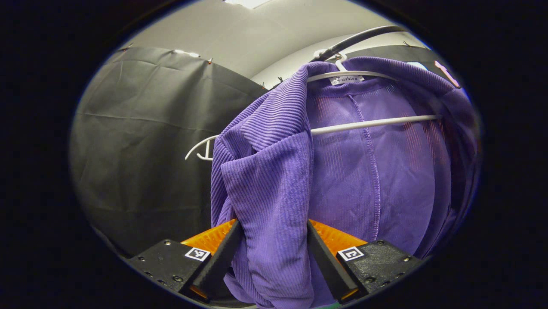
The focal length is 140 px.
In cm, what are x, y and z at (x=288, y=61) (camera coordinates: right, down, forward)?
(22.2, -158.1, 161.0)

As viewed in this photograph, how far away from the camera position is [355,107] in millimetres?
154

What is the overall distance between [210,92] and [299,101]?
73.1 cm

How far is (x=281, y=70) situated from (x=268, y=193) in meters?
2.171

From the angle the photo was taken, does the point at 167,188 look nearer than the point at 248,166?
No

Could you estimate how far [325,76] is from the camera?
0.158 m

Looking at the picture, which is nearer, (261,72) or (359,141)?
(359,141)

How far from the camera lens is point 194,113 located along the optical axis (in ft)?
1.815

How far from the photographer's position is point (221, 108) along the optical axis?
27.14 inches

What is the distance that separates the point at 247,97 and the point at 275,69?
1.399m

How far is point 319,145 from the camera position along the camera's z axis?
0.161 meters

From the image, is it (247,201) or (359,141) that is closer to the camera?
(247,201)

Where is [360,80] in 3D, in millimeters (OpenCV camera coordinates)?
(128, -125, 147)

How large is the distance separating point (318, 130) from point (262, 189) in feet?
0.312

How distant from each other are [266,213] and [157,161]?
1.696ft

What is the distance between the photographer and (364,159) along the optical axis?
0.142 meters

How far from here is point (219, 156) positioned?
0.155m

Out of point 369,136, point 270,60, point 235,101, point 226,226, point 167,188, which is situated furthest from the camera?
point 270,60

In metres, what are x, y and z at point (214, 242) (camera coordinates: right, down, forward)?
(-0.046, 0.077, 0.078)

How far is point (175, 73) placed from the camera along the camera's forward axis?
18.28 inches

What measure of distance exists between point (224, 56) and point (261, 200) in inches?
92.10

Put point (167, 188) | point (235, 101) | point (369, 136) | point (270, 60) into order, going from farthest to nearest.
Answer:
point (270, 60) > point (235, 101) > point (167, 188) > point (369, 136)

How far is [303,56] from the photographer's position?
1.432 meters
